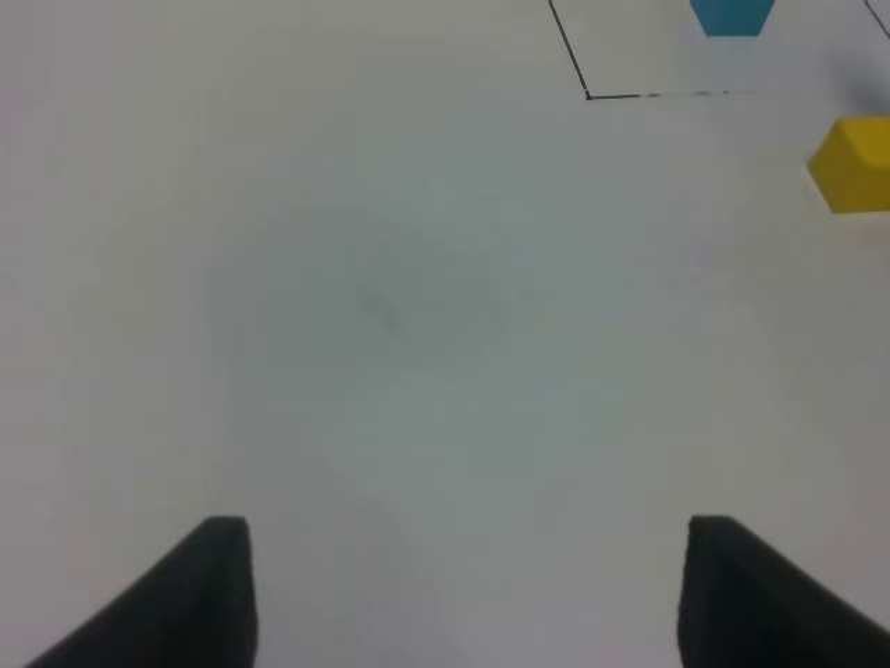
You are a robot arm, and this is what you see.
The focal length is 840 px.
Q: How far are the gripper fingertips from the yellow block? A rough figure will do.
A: The fingertips are 17 in from the yellow block.
